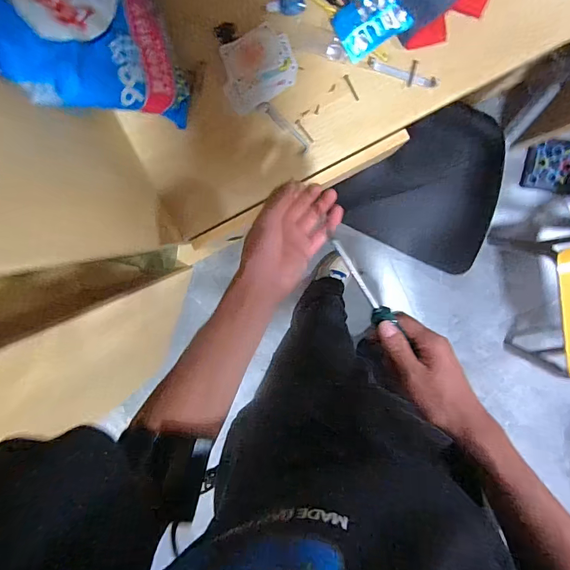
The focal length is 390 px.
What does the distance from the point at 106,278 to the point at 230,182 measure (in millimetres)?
814

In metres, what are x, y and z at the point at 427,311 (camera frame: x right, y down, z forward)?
(0.490, 0.089, 1.322)

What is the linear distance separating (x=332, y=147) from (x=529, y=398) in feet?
3.884

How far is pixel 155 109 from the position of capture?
1.716 ft

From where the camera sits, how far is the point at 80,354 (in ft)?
2.527

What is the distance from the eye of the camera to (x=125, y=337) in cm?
88.6

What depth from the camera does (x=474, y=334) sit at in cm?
131.2

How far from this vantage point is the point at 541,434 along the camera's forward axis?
128.6 cm

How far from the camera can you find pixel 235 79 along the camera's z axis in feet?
1.865

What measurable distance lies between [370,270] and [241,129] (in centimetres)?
81.9

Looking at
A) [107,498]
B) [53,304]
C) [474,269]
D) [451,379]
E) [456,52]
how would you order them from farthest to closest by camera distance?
1. [474,269]
2. [53,304]
3. [456,52]
4. [451,379]
5. [107,498]

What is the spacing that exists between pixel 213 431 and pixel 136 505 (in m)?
0.087

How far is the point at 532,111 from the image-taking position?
1.128 meters

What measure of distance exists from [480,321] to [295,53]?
108.8 cm

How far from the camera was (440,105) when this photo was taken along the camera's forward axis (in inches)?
21.94

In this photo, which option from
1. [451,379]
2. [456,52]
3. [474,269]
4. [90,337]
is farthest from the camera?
[474,269]

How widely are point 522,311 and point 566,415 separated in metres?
0.373

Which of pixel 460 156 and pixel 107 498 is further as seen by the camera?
pixel 460 156

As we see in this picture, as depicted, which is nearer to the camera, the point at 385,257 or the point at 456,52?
the point at 456,52

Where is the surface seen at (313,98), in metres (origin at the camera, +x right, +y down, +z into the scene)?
(0.044, -0.281, 0.572)

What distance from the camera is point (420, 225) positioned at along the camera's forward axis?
1383 mm

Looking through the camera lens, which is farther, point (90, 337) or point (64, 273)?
point (64, 273)

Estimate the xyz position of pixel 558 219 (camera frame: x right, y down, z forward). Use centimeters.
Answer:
(89.2, -21.5, 122.9)
